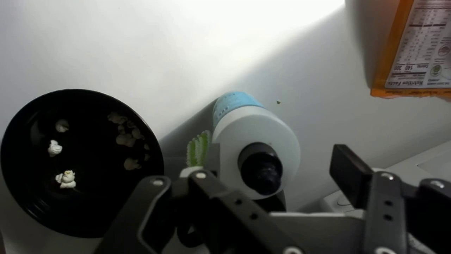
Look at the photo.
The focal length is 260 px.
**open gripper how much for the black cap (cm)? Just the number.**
2.5

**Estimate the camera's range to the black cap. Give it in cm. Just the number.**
15.2

